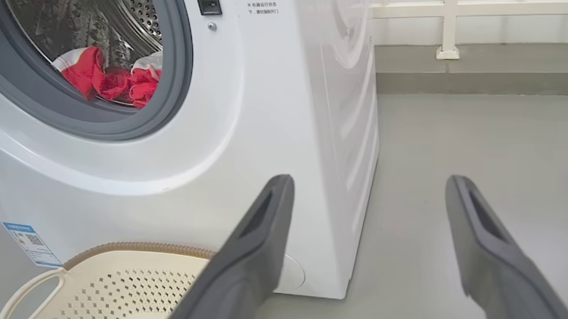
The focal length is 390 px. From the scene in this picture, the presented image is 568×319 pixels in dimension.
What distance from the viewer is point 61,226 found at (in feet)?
2.13

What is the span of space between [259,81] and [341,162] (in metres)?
0.17

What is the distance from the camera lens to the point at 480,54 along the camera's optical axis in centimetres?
111.0

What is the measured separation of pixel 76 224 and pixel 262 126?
37.9cm

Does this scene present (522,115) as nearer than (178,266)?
No

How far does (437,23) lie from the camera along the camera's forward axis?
1.16 m

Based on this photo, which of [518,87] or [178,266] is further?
[518,87]

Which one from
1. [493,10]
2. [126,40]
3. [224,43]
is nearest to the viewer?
[224,43]

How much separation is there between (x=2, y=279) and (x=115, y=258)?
0.34 meters

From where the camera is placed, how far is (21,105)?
539mm

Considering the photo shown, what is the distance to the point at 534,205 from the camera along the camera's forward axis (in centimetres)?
65.7

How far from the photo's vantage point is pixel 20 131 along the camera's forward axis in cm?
56.9

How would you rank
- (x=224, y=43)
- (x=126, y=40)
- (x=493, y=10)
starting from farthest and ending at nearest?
1. (x=493, y=10)
2. (x=126, y=40)
3. (x=224, y=43)

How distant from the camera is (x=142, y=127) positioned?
19.46 inches

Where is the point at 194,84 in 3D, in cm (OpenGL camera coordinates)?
(-9.4, 8.1, -43.8)

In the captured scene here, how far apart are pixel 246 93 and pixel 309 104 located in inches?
2.58

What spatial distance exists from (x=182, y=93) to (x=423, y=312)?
1.448ft

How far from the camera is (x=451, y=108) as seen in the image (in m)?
1.00

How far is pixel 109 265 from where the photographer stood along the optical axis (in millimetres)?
601

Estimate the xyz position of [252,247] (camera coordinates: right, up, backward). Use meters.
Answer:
(-0.006, -0.018, -0.081)

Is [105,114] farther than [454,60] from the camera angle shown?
No

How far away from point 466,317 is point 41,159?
2.074 ft

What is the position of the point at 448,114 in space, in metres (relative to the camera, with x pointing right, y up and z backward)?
(0.443, 0.124, -0.982)
